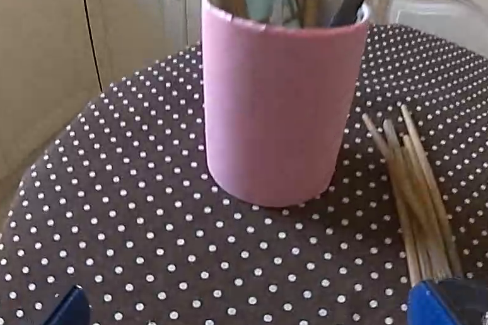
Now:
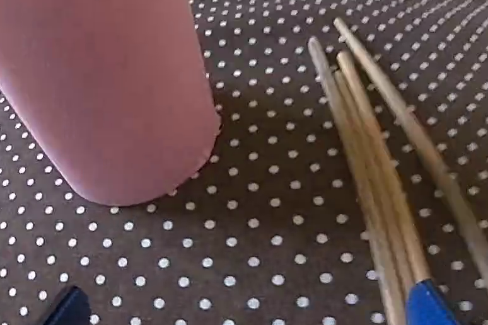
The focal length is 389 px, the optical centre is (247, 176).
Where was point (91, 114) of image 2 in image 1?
[287, 134]
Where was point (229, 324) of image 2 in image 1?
[341, 298]
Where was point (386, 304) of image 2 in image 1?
hidden
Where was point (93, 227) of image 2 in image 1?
[238, 216]
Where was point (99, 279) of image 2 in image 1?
[244, 254]
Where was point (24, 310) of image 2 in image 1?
[171, 267]
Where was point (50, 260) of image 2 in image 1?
[198, 233]
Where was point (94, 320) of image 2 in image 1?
[238, 282]
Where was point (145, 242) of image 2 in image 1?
[281, 234]
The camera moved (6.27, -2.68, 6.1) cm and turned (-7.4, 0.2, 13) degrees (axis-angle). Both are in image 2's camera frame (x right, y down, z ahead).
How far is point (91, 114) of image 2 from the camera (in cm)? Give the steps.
Same point in image 1: (287, 134)
Lens distortion: too large to triangulate
Depth ≈ 12.0 cm
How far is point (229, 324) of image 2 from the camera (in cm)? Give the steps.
Same point in image 1: (341, 298)
Lens distortion: too large to triangulate
Depth ≈ 12.9 cm
